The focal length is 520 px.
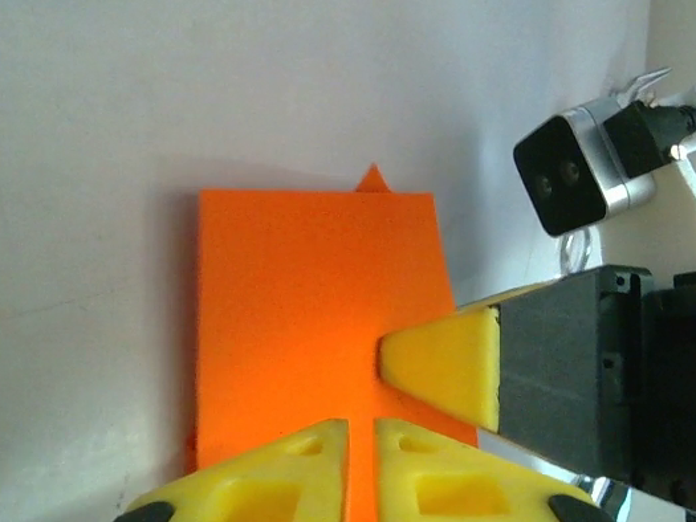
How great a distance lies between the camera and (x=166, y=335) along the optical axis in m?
0.113

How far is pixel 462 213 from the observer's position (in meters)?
0.220

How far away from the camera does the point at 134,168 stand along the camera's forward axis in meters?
0.103

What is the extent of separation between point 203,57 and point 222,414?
0.264 ft

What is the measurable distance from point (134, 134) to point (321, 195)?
0.053 meters

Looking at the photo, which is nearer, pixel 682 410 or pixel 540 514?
pixel 540 514

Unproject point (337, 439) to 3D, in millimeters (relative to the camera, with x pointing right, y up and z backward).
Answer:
(-2, -28, -82)

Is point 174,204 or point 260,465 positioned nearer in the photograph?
point 260,465

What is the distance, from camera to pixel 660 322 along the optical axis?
0.525ft

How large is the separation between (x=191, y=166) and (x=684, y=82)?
0.604 metres

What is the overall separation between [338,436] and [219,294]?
0.165ft

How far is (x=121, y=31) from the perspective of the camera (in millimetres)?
97

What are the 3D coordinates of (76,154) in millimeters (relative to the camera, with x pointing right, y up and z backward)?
(-49, 19, -94)

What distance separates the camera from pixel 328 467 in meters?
0.073

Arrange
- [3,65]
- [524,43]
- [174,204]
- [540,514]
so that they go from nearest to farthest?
[540,514] → [3,65] → [174,204] → [524,43]

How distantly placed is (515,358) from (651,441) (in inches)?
1.89

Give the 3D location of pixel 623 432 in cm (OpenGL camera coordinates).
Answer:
(8.2, -5.1, -15.3)

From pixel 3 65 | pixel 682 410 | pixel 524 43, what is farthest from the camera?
pixel 524 43

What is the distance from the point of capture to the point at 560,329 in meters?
0.148

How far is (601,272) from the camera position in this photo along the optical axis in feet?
0.504

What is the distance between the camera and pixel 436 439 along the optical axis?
8.1 centimetres

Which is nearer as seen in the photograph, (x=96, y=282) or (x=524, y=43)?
(x=96, y=282)

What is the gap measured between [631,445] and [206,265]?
0.439ft
